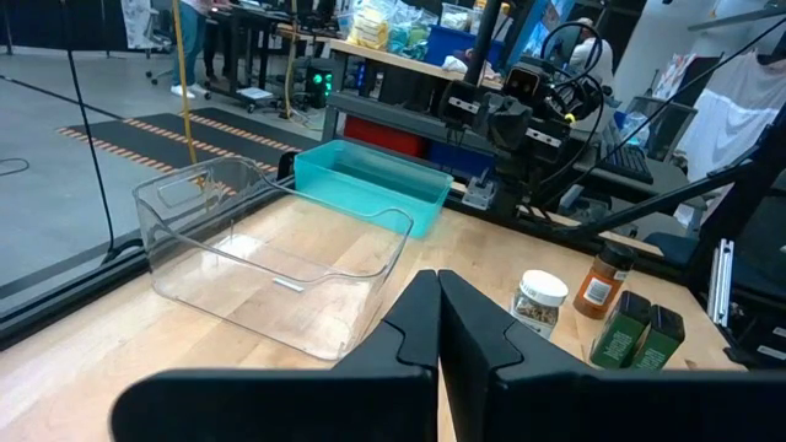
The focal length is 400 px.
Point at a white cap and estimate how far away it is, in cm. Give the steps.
Pixel: (542, 286)
Edge pixels: (522, 277), (563, 298)
Size in pixels = sqrt((563 - 522)^2 + (298 - 277)^2) = 46 px
Real size: about 4.4 cm
Distance from the camera = focal length * real size / size in pixels = 400 * 4.4 / 46 = 38.3 cm
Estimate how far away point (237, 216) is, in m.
0.561
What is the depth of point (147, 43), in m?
4.929
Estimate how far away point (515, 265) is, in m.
0.653
